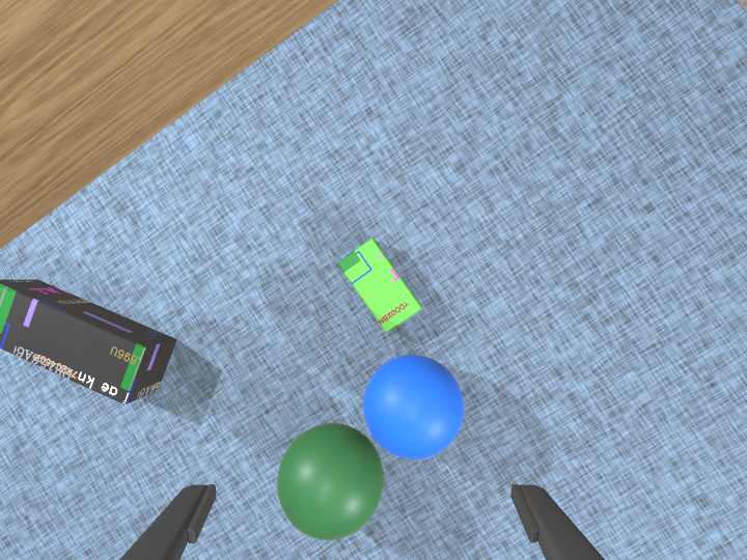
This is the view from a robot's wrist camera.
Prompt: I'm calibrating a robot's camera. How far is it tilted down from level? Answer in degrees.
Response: 84°

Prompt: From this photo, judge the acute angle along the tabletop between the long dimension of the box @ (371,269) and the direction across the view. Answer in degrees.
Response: 55°

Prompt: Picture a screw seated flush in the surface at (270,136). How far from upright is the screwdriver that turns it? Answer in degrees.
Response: 0°

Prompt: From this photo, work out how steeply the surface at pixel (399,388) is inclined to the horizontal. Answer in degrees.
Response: 36°

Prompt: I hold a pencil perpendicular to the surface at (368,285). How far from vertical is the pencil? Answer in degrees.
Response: 0°

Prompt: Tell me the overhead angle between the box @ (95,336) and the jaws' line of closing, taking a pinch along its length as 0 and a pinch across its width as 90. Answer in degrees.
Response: 21°

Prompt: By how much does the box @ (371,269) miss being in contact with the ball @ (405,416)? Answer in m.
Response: 0.016 m

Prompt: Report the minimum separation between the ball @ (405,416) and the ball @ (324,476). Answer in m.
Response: 0.005 m

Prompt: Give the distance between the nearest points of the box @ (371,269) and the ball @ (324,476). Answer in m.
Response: 0.060 m

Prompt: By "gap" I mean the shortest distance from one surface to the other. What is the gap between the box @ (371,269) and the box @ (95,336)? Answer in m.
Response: 0.125 m

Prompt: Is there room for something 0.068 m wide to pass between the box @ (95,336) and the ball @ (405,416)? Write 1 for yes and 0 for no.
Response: 1

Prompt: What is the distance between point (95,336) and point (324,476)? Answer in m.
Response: 0.164 m

